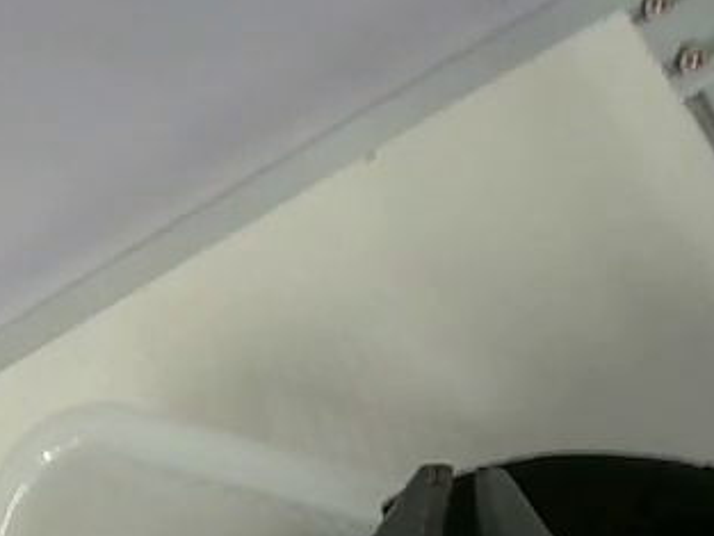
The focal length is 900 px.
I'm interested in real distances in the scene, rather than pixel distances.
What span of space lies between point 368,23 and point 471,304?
118 mm

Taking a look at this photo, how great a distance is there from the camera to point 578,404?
1.061 feet

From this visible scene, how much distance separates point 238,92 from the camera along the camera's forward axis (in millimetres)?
372

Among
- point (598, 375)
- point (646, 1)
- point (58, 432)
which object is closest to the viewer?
point (58, 432)

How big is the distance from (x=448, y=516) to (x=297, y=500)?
0.162 meters

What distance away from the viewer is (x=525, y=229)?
0.351 m

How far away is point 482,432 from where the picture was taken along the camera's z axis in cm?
33.3

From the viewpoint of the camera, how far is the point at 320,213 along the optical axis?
38.6 centimetres

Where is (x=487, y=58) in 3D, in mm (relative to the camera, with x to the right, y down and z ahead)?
(56, -89, 390)

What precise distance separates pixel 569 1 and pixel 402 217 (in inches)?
4.66

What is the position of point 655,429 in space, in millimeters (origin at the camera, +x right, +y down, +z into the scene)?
(108, 58, 310)

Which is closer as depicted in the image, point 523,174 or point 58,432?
point 58,432

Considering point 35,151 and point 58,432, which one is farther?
point 35,151

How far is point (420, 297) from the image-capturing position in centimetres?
35.8

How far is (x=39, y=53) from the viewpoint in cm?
31.7

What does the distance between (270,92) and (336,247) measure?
68 mm

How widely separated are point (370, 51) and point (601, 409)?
0.175 m

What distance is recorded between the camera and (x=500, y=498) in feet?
0.400

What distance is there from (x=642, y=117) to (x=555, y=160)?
38mm

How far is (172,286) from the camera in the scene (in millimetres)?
401

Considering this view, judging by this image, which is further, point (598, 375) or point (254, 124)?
point (254, 124)

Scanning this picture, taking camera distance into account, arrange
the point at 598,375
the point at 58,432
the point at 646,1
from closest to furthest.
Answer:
the point at 58,432
the point at 598,375
the point at 646,1

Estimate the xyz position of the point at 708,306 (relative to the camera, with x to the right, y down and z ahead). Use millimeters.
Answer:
(129, 14, 317)
